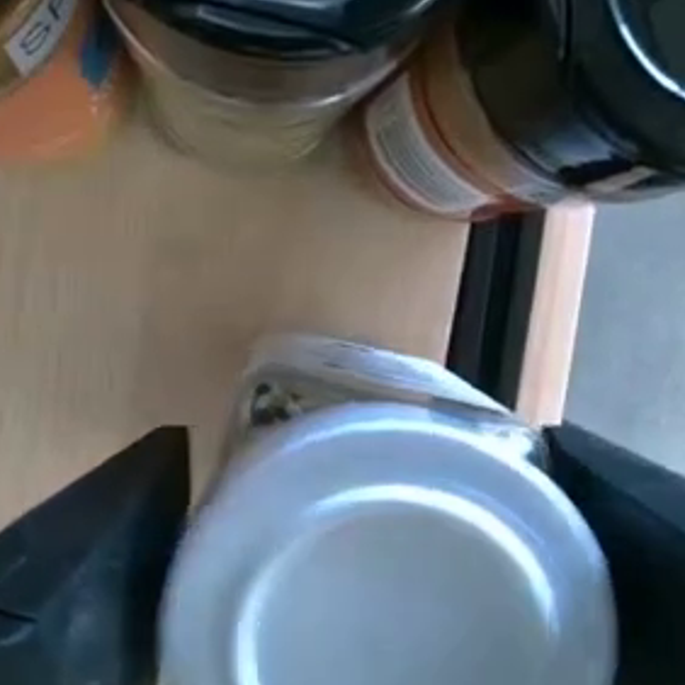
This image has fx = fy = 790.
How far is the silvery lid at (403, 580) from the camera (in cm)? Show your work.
Physical size ≈ 4.3 cm
Edge pixels: (171, 580), (606, 580)
Size in the image = 606 - 171 = 435 px
Depth = focal length · physical size / size in the image = 790 · 4.3 / 435 = 7.8 cm
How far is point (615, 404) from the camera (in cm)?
108.4
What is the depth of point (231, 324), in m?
0.182
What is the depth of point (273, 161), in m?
0.165
